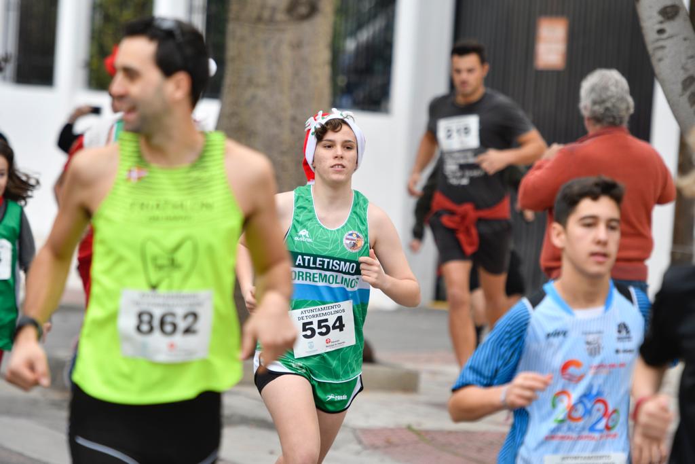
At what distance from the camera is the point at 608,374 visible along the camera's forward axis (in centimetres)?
691

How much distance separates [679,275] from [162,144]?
55.9 inches

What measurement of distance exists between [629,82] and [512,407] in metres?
18.3

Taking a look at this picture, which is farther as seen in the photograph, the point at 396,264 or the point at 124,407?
the point at 396,264

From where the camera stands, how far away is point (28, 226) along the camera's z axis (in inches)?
470

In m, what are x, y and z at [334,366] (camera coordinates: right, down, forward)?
(-0.05, 0.52, 9.53)

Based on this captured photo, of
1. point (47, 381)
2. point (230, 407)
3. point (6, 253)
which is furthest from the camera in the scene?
point (230, 407)

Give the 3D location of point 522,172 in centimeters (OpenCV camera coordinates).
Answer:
(118, -40, 1648)

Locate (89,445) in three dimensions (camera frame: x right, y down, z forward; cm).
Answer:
(-70, 58, 662)

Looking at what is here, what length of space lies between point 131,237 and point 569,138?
1878 centimetres

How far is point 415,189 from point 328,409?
765 centimetres

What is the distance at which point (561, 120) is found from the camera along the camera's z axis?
25141 millimetres

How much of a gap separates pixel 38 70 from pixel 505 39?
733cm

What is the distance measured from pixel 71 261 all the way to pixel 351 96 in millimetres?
19798

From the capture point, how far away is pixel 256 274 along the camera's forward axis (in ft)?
23.3

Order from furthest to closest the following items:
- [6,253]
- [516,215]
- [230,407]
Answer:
[516,215]
[230,407]
[6,253]

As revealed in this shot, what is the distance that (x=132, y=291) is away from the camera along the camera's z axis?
6512 millimetres

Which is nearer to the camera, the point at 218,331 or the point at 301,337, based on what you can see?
the point at 218,331

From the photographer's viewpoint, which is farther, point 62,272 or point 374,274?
point 374,274

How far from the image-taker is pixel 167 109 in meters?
6.49

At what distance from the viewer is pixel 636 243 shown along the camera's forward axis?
38.2 feet

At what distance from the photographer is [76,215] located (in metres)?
6.67

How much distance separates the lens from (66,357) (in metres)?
16.3
